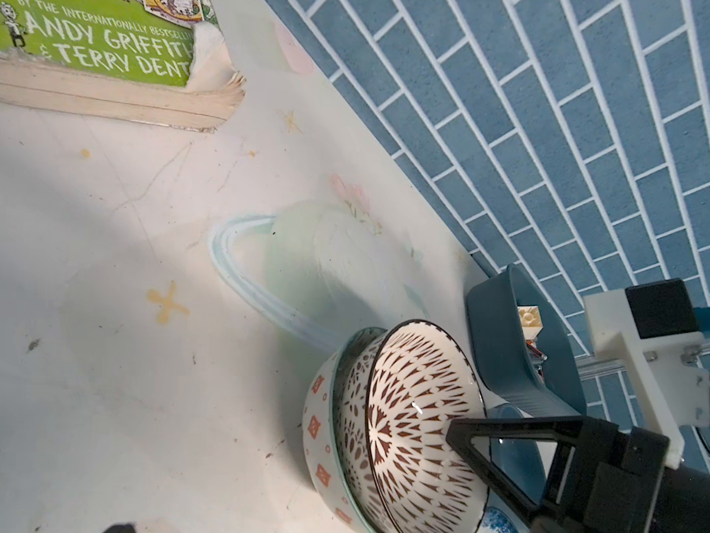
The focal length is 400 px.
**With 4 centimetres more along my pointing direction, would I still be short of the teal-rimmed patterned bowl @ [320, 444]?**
Yes

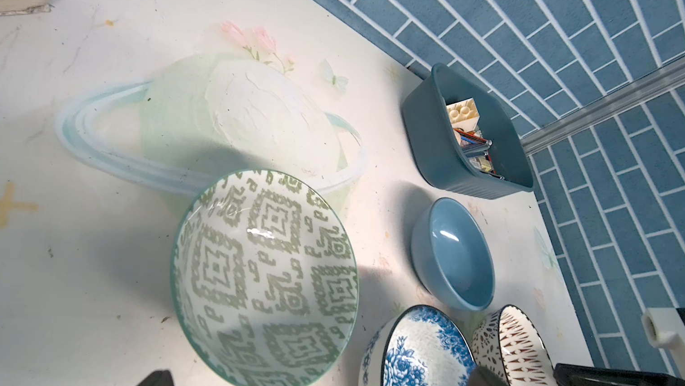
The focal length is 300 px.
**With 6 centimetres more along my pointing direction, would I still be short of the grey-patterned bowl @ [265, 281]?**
Yes

